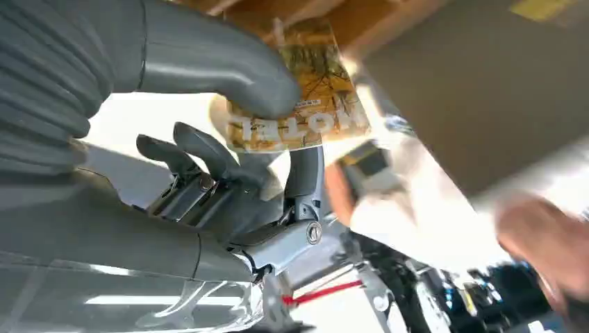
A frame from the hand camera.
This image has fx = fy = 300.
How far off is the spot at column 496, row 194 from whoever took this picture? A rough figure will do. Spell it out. twenty-three centimetres
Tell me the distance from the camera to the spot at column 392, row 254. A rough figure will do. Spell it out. one hundred ninety-seven centimetres
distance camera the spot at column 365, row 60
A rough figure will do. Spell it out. thirty-seven centimetres
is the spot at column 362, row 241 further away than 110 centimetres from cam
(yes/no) yes
